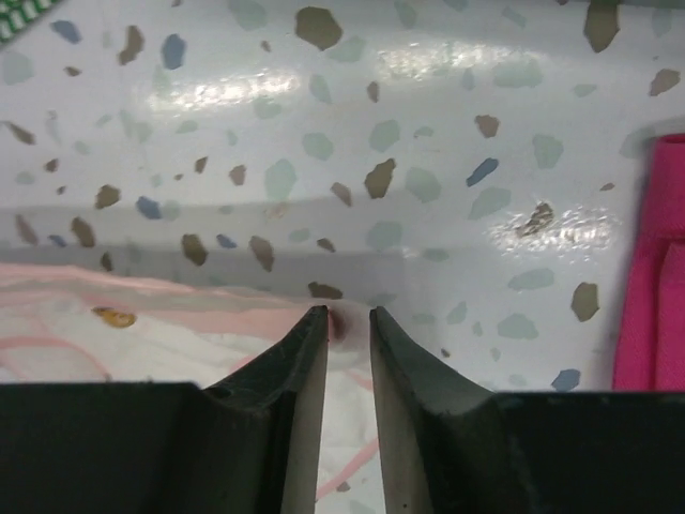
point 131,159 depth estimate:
8.7 inches
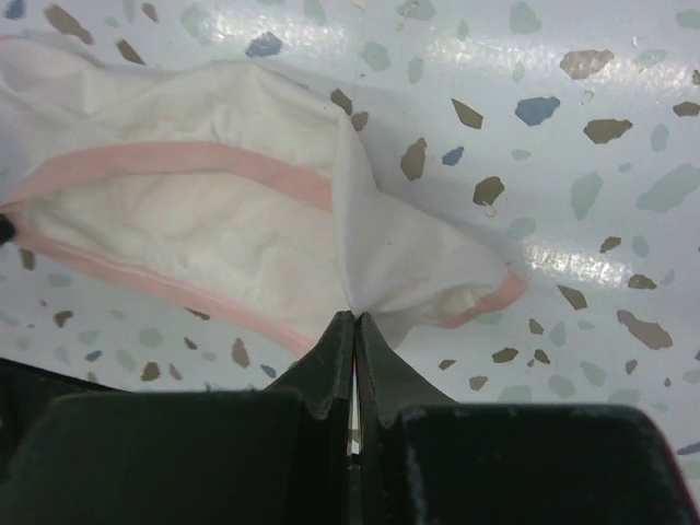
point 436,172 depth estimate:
8.4 inches
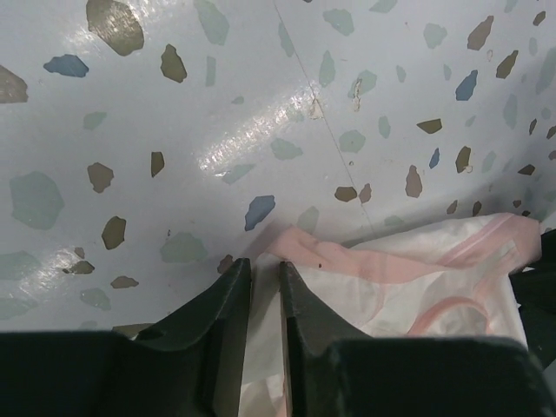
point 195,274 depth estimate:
6.0 inches
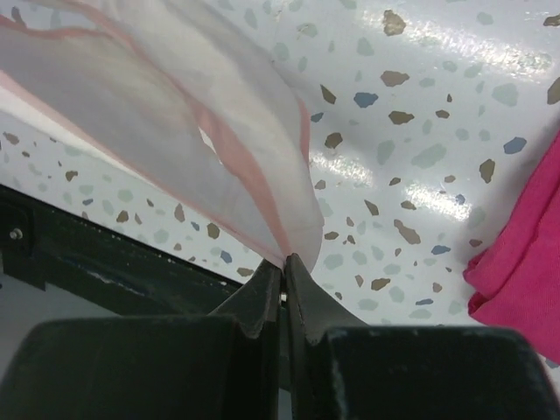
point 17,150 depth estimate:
15.2 inches
